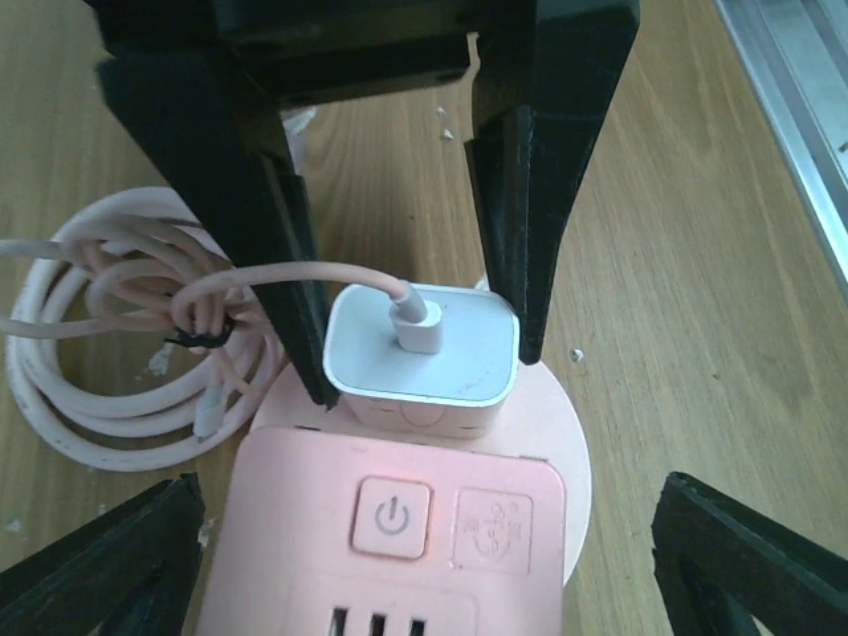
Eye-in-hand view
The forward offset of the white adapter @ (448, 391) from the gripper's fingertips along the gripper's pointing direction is 2.2 cm.
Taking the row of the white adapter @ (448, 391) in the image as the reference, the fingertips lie below it.
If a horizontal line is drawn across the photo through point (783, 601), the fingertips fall above it.
